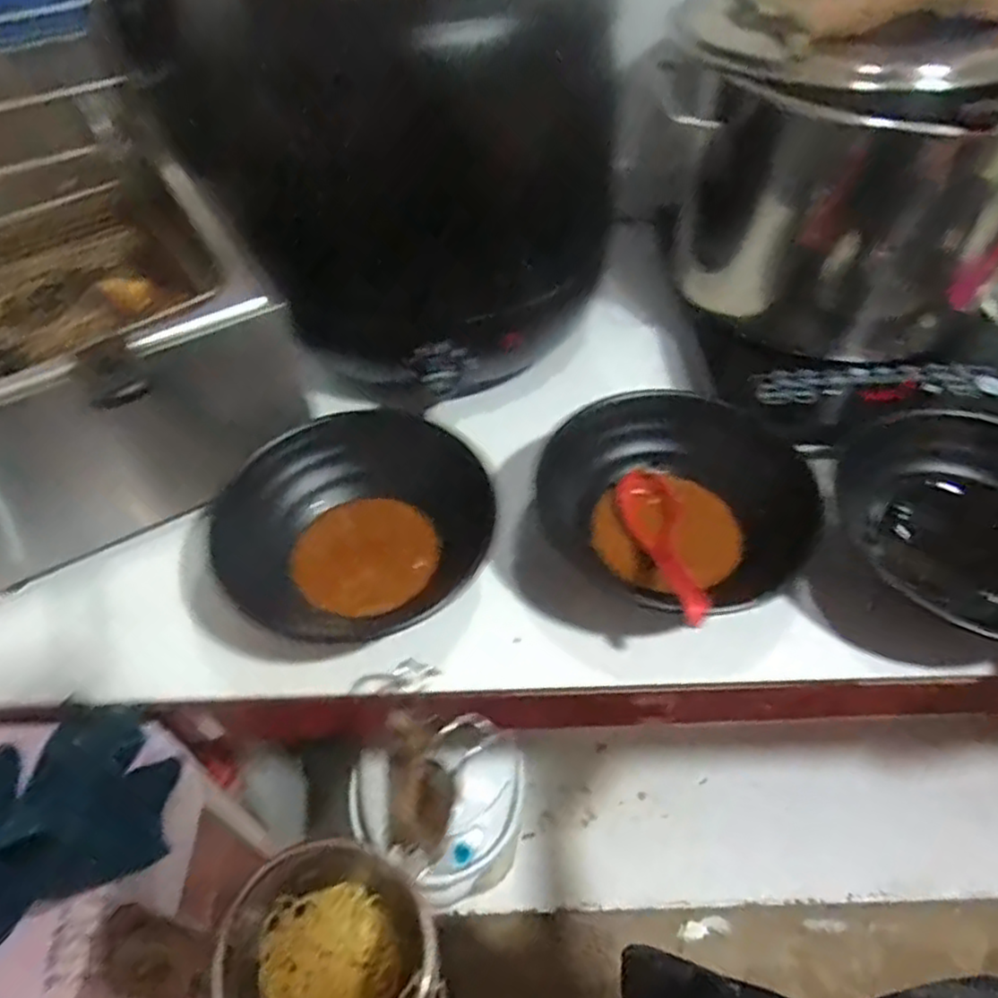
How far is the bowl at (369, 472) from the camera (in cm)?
52.1
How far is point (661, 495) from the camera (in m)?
0.510
